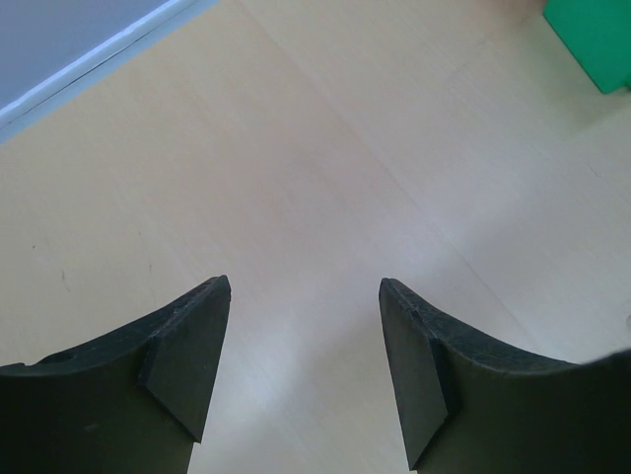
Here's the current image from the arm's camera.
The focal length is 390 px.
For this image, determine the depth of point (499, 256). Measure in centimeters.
approx. 31.5 cm
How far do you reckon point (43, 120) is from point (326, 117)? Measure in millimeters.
approx. 279 mm
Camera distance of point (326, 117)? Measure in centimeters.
approx. 35.5 cm
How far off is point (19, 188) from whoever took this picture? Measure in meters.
approx. 0.360 m
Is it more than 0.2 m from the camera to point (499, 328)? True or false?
true
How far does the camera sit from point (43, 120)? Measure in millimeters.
approx. 376 mm
